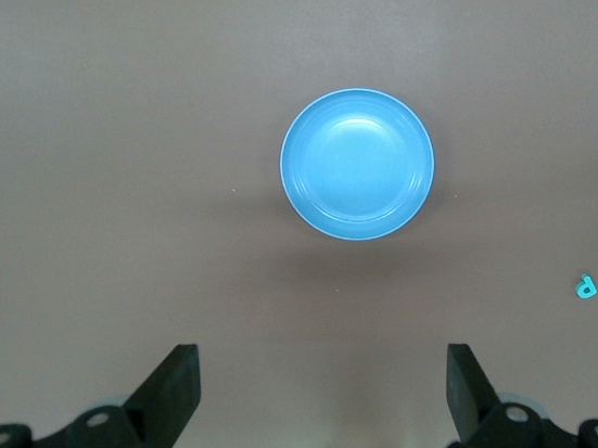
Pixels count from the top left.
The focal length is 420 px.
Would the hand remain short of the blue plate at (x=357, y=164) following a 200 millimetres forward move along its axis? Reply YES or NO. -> YES
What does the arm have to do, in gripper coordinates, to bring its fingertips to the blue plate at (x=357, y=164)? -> 1.9 centimetres to the right; 6.7 centimetres up; 40.3 centimetres forward
